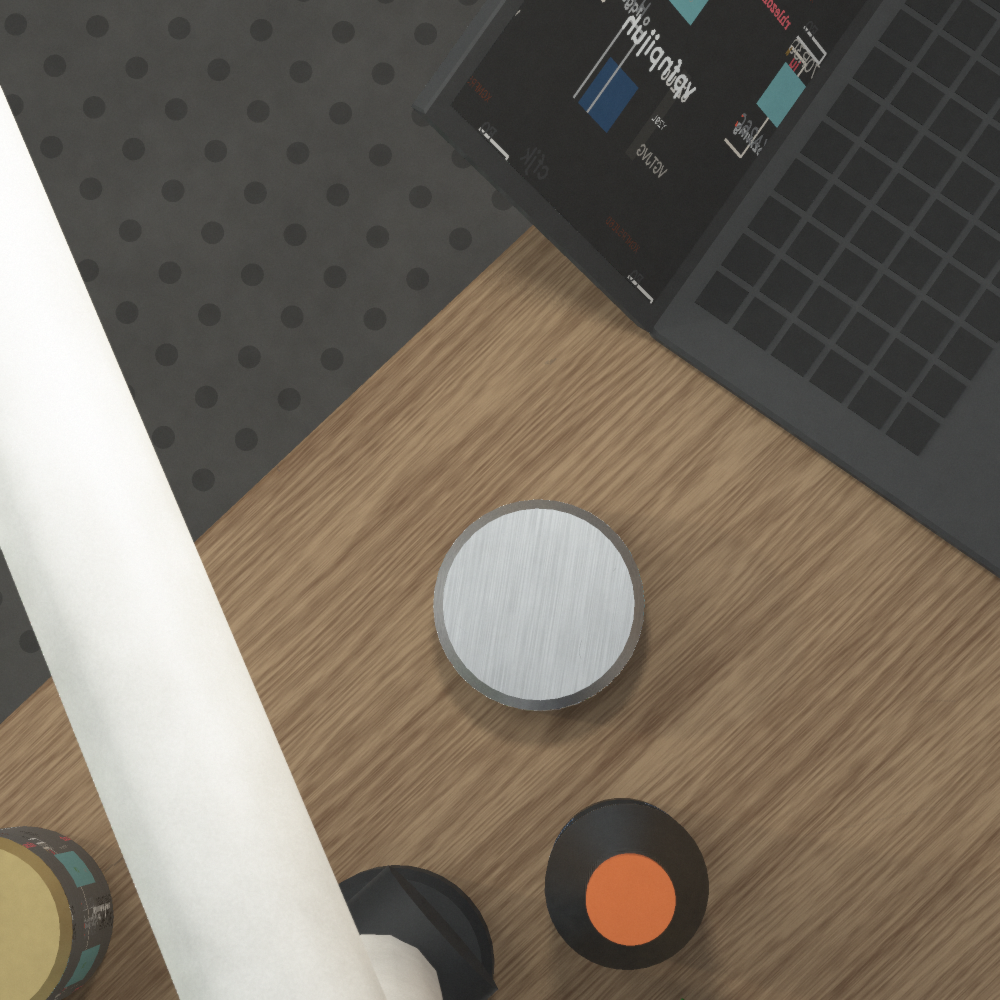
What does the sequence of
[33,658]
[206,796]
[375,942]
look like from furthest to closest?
[33,658] → [375,942] → [206,796]

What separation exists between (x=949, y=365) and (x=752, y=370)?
0.264 ft

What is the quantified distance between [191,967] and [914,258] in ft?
2.01

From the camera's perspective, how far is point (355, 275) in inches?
79.78

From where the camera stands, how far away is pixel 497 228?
2026 mm

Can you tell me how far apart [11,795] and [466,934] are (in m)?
0.20

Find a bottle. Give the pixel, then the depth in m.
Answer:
(626,884), 1.022 m

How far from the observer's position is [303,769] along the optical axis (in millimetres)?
1259

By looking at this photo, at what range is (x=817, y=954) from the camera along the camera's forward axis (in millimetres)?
1247

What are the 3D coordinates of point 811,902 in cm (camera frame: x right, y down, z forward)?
(12.7, 16.4, 124.9)

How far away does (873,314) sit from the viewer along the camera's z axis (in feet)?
4.12

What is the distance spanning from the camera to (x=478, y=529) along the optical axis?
1229 mm

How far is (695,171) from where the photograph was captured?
1230mm

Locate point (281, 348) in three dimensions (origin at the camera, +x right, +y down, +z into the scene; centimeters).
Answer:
(-14.5, -10.0, 202.4)

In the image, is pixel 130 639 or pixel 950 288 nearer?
pixel 130 639

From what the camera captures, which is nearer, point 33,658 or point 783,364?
point 783,364

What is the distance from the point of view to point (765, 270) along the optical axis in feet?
4.13

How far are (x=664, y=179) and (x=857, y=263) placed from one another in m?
0.09
